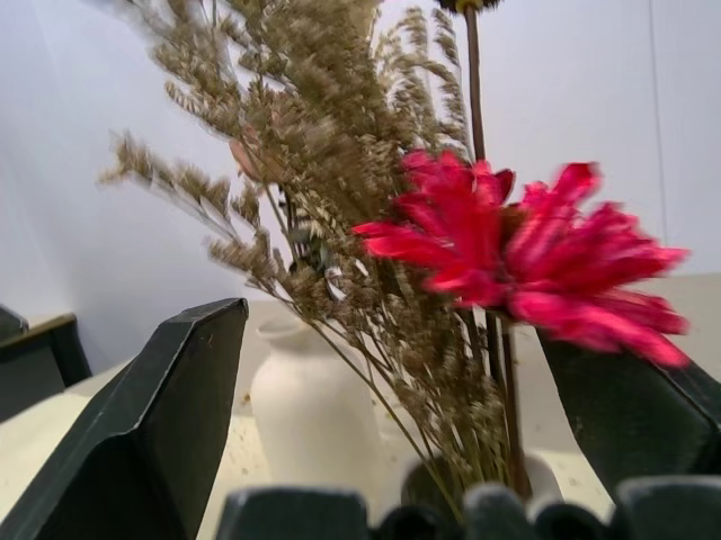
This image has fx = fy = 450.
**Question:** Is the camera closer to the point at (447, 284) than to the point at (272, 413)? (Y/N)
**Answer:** Y.

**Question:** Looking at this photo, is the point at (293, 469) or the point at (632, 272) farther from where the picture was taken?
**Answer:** point at (293, 469)

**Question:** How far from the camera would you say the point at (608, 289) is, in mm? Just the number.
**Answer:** 79

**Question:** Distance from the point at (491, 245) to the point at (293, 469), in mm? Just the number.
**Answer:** 232

